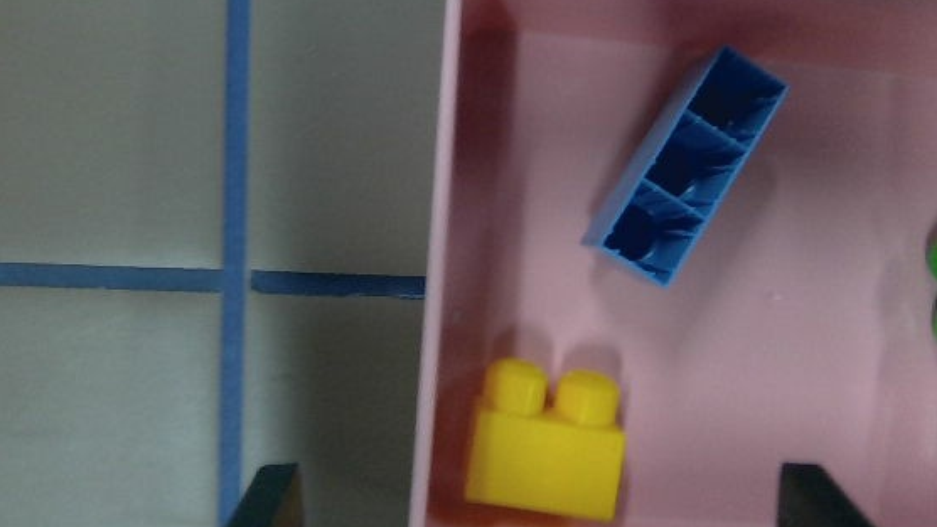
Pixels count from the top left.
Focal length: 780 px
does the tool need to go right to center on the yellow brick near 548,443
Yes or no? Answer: Yes.
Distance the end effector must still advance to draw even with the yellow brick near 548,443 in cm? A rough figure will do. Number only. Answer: 16
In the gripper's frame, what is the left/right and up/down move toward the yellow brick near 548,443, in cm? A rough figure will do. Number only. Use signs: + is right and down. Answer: (1, 6)
